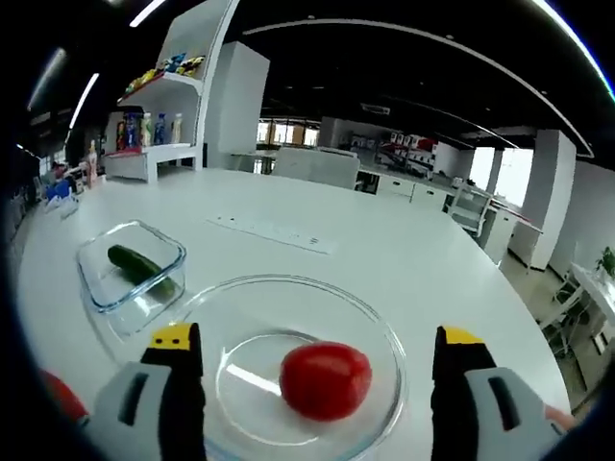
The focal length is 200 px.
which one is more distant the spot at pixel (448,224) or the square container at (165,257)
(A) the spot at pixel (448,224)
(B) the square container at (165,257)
(A) the spot at pixel (448,224)
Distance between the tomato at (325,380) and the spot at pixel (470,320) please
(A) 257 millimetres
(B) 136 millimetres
(A) 257 millimetres
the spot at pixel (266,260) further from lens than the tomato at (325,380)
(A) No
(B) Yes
(B) Yes
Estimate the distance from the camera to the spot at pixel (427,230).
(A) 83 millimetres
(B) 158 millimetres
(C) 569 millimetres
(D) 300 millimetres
(C) 569 millimetres
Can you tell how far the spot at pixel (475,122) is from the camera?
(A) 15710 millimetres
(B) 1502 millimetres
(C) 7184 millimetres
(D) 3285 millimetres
(D) 3285 millimetres
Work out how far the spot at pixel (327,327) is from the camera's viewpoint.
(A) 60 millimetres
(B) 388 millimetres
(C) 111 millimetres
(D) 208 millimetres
(D) 208 millimetres
